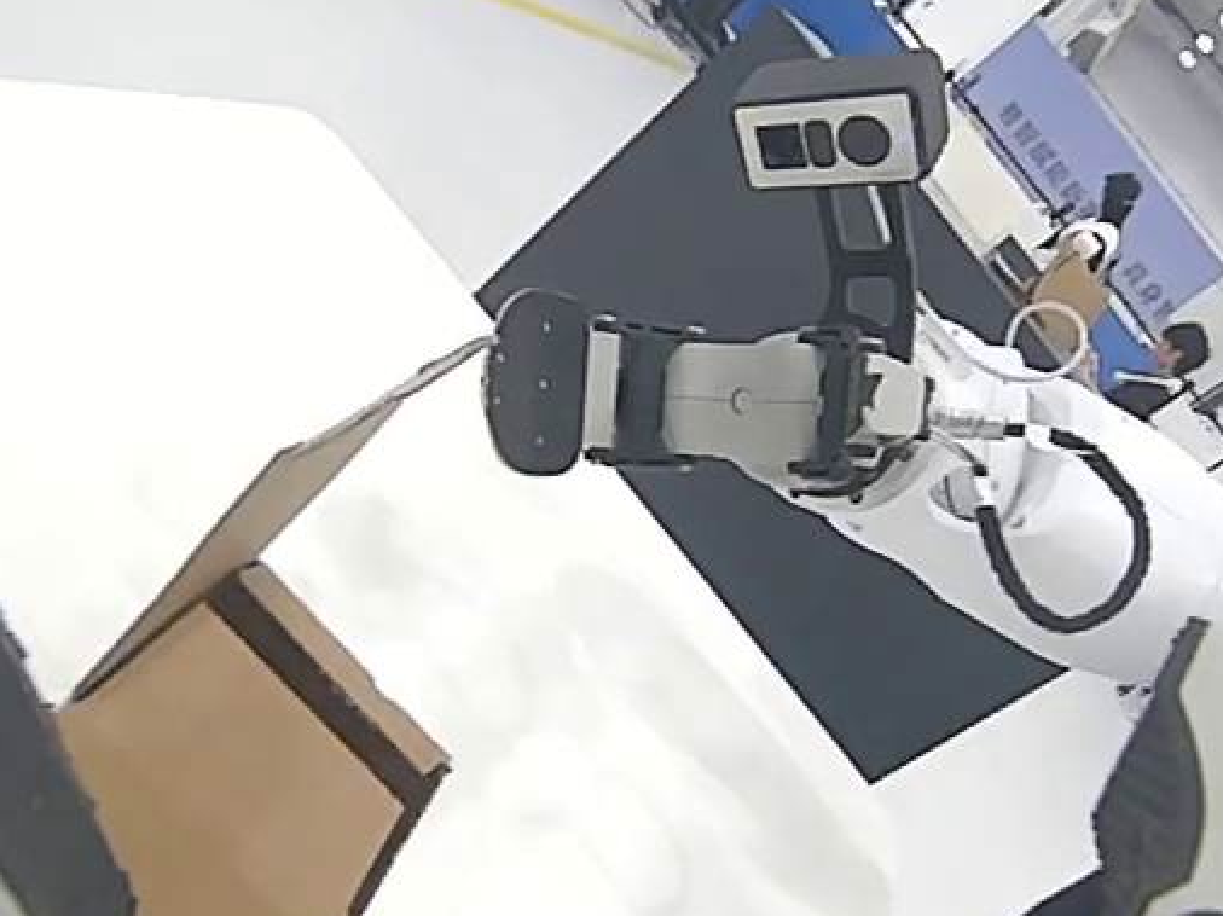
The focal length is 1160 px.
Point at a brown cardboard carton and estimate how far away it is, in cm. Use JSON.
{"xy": [257, 784], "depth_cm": 26.0}
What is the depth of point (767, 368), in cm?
37.5
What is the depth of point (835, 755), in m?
0.72
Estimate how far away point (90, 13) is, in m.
1.98
